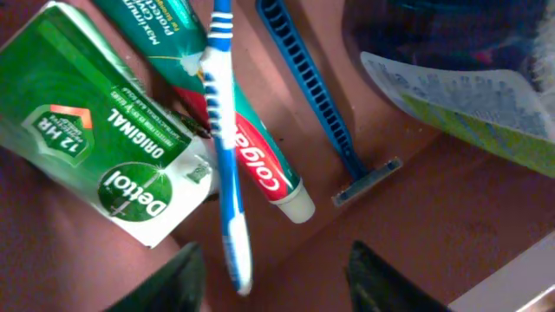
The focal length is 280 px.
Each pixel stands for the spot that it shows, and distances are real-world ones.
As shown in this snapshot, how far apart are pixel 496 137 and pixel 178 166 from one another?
11.3 centimetres

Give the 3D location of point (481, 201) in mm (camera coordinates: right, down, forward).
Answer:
(99, 22, 135)

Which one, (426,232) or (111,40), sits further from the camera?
(426,232)

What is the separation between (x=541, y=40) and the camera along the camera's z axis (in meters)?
0.055

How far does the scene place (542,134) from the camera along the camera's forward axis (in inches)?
2.62

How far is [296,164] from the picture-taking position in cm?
16.1

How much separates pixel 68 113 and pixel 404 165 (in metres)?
0.175

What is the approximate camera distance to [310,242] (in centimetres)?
18.3

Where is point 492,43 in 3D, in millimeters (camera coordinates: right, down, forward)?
(51, -27, 66)

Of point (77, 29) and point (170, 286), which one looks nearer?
point (170, 286)

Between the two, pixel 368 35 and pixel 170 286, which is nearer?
pixel 170 286

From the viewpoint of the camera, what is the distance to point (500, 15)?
0.064m

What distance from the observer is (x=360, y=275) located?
0.081 m

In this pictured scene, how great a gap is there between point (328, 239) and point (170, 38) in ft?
0.459

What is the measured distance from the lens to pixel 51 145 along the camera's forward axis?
0.319ft

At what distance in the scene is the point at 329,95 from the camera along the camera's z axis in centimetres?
14.7

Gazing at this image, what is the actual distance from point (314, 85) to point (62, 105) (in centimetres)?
10.5
